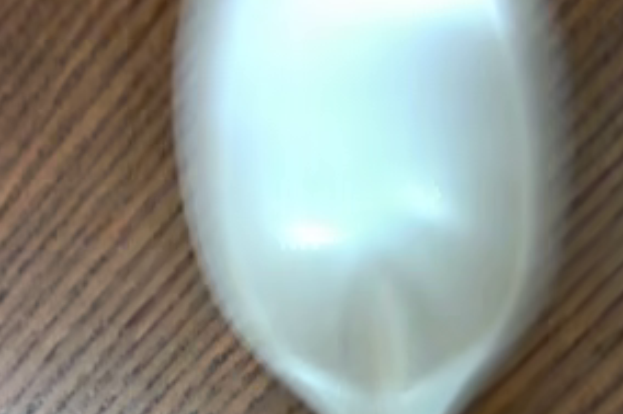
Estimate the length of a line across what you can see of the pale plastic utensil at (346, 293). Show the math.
True size ≈ 4.1 cm
Edge pixels: (216, 293), (538, 293)
Size in pixels = 538 - 216 = 322 px
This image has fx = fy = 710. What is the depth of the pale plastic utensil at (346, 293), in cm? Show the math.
Distance = focal length · true size / size in pixels = 710 · 4.1 / 322 = 9.0 cm
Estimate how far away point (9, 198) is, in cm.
8.8
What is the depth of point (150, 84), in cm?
8.5
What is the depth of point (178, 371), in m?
0.093
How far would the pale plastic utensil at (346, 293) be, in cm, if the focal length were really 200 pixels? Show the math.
Distance = focal length · true size / size in pixels = 200 · 4.1 / 322 = 2.5 cm
